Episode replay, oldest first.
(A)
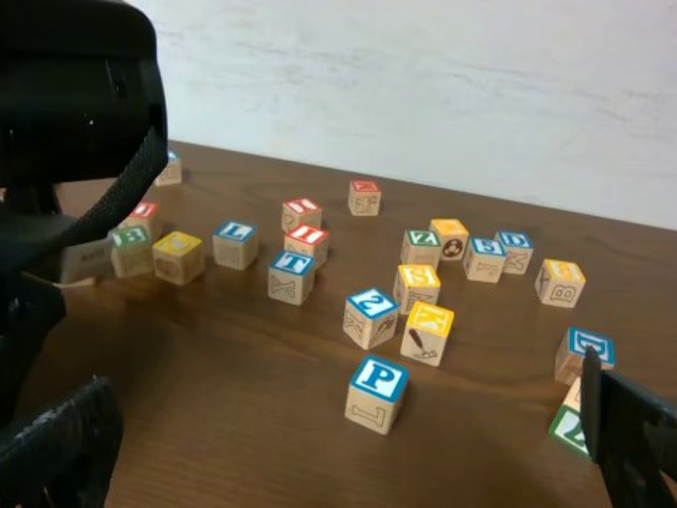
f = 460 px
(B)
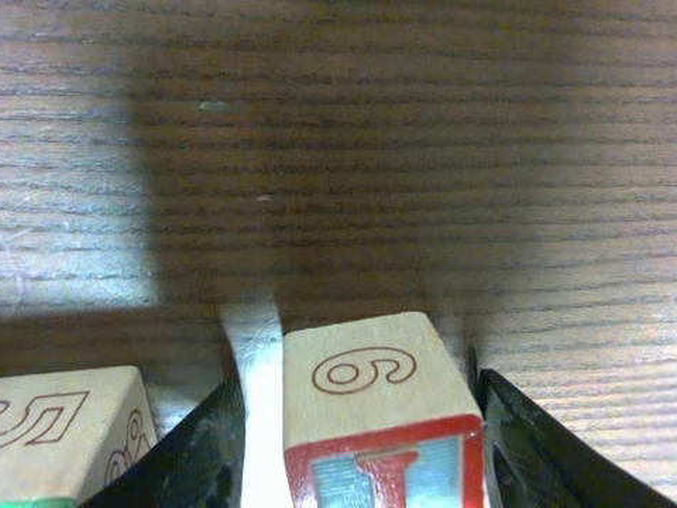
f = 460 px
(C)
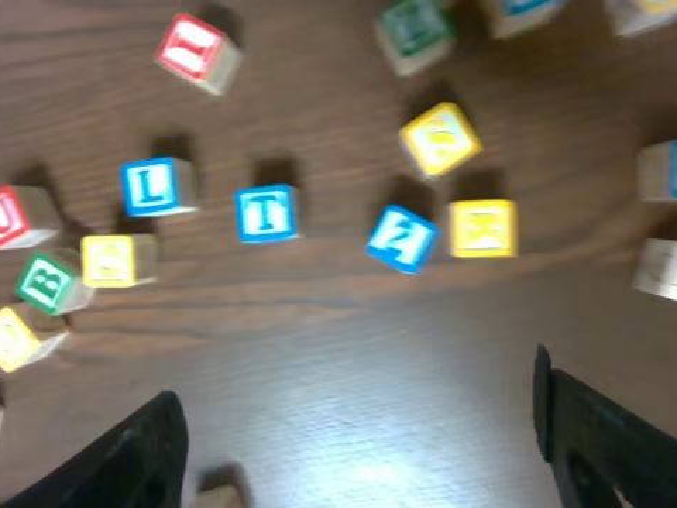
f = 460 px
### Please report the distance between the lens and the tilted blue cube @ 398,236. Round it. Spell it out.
Twenty-five centimetres

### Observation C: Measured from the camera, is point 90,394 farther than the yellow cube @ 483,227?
Yes

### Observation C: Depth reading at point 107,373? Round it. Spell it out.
Thirty-one centimetres

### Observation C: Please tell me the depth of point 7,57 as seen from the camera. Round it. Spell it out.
Thirty centimetres

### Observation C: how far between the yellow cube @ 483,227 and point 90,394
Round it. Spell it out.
Twenty-eight centimetres

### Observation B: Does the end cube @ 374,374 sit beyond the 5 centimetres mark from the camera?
Yes

